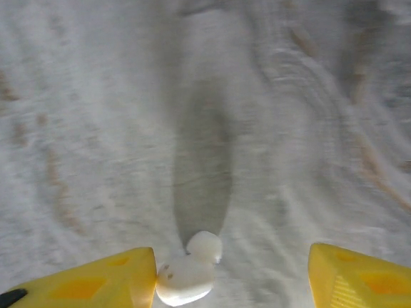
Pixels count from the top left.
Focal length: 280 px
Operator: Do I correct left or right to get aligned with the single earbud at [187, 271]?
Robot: left
